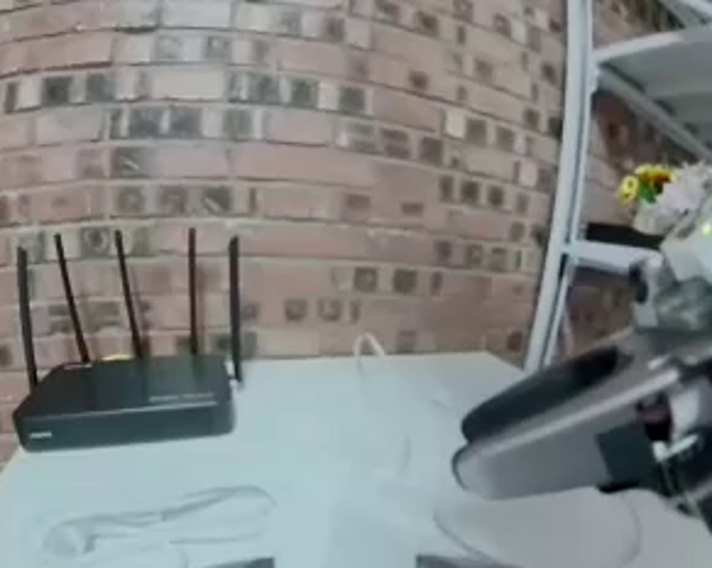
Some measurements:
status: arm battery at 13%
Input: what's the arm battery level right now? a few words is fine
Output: 13%
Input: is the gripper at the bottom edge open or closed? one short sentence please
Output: the gripper is open.
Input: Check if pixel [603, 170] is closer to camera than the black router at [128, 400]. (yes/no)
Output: no
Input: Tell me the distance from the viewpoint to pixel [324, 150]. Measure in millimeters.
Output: 618 millimeters
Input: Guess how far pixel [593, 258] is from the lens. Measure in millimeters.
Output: 670 millimeters
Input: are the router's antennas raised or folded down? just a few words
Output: raised up
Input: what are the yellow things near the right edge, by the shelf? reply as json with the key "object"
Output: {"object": "flowers"}
